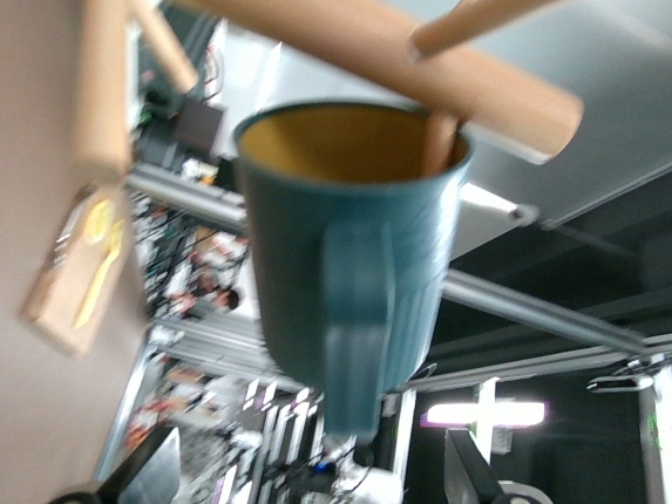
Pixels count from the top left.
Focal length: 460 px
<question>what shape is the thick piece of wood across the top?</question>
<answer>it's a long, round cylinder.</answer>
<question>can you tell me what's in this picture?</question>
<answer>a teal mug with a yellow inside hangs on a wooden peg, with metal framing and a cluttered, blurry workspace behind it.</answer>
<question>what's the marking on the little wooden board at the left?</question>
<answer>yellow markings, including a fork shape</answer>
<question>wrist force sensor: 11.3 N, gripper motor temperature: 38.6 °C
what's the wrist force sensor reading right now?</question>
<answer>11.3 N</answer>
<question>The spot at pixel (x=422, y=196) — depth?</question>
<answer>Roughly 138 mm.</answer>
